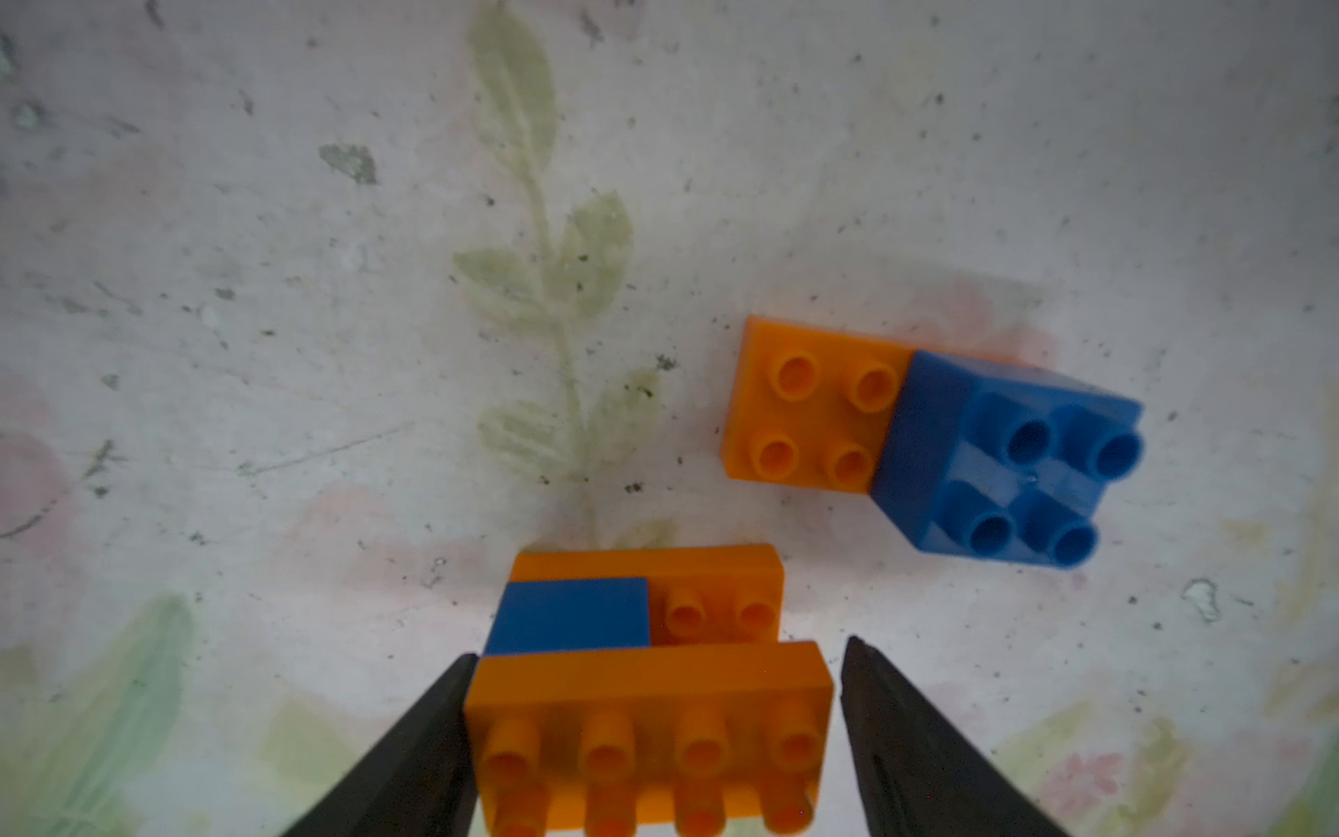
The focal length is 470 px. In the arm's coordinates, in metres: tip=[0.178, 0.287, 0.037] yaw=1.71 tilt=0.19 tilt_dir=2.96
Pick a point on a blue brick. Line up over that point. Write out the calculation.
Blue brick: pixel (583, 614)
Spot straight below the gripper: (666, 677)
Gap right in the image: about -0.017 m
Gap up in the image: about 0.010 m
Image right, in the arm's axes = (cos(yaw), sin(yaw)) = (cos(1.71), sin(1.71)) = (-0.139, 0.990)
Image up, in the arm's axes = (-sin(yaw), cos(yaw)) = (-0.990, -0.139)
Move = gap right * image right + gap up * image up = -0.017 * (-0.139, 0.990) + 0.010 * (-0.990, -0.139) = (-0.008, -0.018) m
Target = tip + move = (0.178, 0.287) + (-0.008, -0.018) = (0.170, 0.269) m
Length of the move = sqrt((-0.008)^2 + (-0.018)^2) = 0.01970 m
Lined up before moving (within 0.02 m)? 0.01970 < 0.02, so yes
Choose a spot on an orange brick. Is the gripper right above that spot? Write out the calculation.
Orange brick: pixel (816, 381)
Spot straight below the gripper: (666, 677)
Gap right in the image: about 0.029 m
Gap up in the image: about 0.055 m
Image right, in the arm's axes = (cos(yaw), sin(yaw)) = (cos(1.71), sin(1.71)) = (-0.139, 0.990)
Image up, in the arm's axes = (-sin(yaw), cos(yaw)) = (-0.990, -0.139)
Move = gap right * image right + gap up * image up = 0.029 * (-0.139, 0.990) + 0.055 * (-0.990, -0.139) = (-0.058, 0.021) m
Target = tip + move = (0.178, 0.287) + (-0.058, 0.021) = (0.120, 0.308) m
Length of the move = sqrt((-0.058)^2 + 0.021^2) = 0.062 m
Lined up (within 0.02 m)? 0.062 >= 0.02, so no
